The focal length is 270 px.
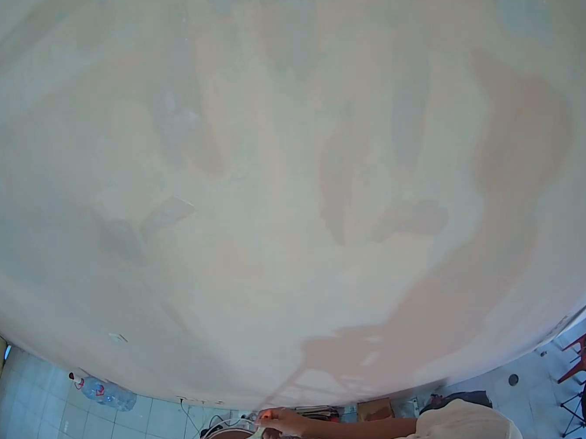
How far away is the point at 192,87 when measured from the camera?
0.361 m

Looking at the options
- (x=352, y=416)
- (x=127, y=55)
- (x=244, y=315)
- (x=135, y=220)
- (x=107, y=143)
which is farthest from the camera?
(x=352, y=416)

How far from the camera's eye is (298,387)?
1288mm

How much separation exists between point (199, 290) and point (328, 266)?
35.6 cm

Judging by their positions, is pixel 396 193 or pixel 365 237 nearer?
pixel 396 193

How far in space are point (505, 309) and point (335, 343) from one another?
2.589ft

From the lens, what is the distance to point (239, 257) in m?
0.611

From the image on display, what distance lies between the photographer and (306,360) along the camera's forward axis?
1.012 meters

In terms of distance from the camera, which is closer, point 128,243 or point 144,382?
point 128,243

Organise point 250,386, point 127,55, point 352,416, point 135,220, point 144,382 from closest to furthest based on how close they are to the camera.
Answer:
1. point 127,55
2. point 135,220
3. point 250,386
4. point 144,382
5. point 352,416

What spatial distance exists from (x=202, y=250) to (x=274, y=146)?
31.0cm

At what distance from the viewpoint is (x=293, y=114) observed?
1.316 feet

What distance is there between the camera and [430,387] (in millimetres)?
1772

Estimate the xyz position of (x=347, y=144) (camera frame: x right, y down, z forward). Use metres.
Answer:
(0.092, -0.126, 0.435)

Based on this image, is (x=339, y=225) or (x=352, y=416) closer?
(x=339, y=225)

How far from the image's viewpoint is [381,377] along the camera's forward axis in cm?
121.4

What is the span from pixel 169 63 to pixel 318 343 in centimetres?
94.0

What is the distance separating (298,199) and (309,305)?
1.204 ft

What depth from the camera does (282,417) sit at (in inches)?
19.85

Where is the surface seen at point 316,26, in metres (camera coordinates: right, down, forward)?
(0.037, -0.277, 0.314)

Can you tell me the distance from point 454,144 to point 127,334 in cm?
128.6

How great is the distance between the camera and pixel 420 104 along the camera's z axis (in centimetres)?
38.0

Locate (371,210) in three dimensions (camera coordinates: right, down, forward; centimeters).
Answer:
(15.9, -1.7, 52.9)
